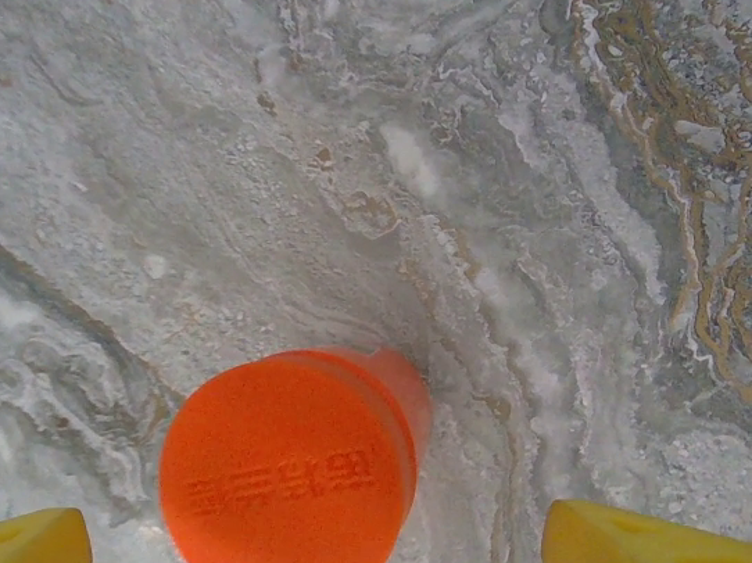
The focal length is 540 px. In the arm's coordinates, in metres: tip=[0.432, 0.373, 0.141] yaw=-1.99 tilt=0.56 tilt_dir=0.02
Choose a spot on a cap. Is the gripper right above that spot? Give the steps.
Cap: at (287, 479)
Spot straight below the gripper: (327, 517)
Error right in the picture ~ -0.007 m
Error up in the picture ~ 0.007 m
Picture right, in the arm's axes = (cos(yaw), sin(yaw)) = (cos(-1.99), sin(-1.99)) = (-0.407, -0.913)
Picture up, in the arm's axes = (-sin(yaw), cos(yaw)) = (0.913, -0.407)
Move = error right * picture right + error up * picture up = -0.007 * (-0.407, -0.913) + 0.007 * (0.913, -0.407) = (0.009, 0.004) m
Target = tip + move = (0.432, 0.373) + (0.009, 0.004) = (0.441, 0.377) m
Length of the move = sqrt(0.009**2 + 0.004**2) = 0.010 m
Lined up (within 0.02 m)? 0.010 < 0.02, so yes
